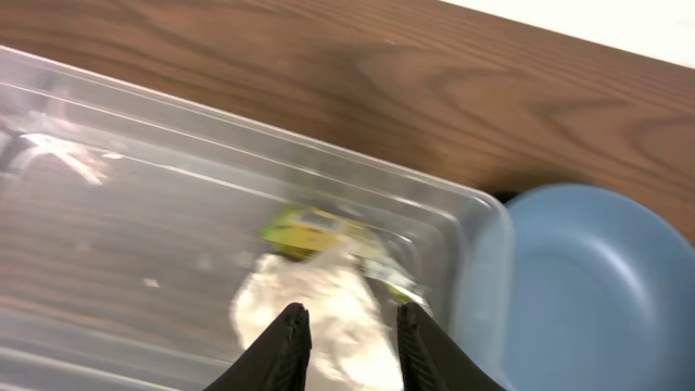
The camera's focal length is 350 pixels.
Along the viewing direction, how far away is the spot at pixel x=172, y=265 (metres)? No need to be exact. 0.24 metres from the camera.
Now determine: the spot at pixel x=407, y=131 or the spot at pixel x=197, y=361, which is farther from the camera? The spot at pixel x=407, y=131, it's more distant.
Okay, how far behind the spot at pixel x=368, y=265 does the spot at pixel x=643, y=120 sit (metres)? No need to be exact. About 0.14 metres further away.
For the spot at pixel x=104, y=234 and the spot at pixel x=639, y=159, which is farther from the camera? My answer is the spot at pixel x=639, y=159.
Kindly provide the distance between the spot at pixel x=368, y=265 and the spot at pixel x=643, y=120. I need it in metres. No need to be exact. 0.34 metres
